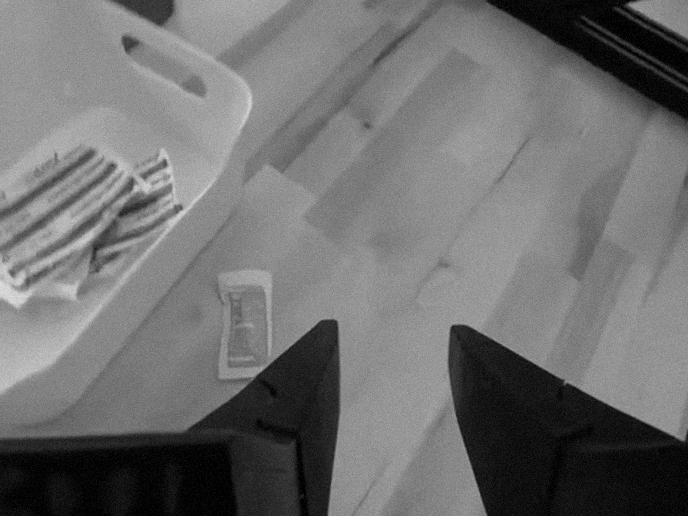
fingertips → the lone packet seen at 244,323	17.0 cm
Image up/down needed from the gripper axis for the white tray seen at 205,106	up
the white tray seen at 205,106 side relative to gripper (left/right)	left
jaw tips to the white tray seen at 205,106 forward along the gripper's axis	18.0 cm
